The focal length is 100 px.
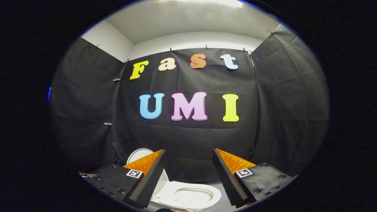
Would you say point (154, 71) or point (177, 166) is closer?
point (177, 166)

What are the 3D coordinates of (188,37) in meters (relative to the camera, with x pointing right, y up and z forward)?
(-0.018, 1.626, 1.521)

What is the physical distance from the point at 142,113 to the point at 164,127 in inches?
13.46

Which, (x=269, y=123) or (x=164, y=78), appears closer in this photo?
(x=269, y=123)

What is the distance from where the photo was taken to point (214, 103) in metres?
0.90

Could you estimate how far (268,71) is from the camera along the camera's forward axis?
25.30 inches

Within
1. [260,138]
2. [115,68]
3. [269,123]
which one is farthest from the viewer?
[115,68]

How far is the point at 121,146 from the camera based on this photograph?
999 mm

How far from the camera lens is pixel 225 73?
943mm

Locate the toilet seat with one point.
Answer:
[191,195]

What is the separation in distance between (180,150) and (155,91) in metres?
0.78

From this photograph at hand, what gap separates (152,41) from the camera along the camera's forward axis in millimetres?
1682

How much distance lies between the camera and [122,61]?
1418mm

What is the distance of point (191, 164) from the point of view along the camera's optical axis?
31.63 inches

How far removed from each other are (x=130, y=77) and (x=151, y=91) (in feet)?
1.71

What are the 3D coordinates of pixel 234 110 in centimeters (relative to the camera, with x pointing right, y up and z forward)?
(43.7, -4.2, 85.0)

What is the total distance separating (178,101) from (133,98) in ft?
2.05

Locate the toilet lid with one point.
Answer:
(138, 153)

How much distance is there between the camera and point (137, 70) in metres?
1.20
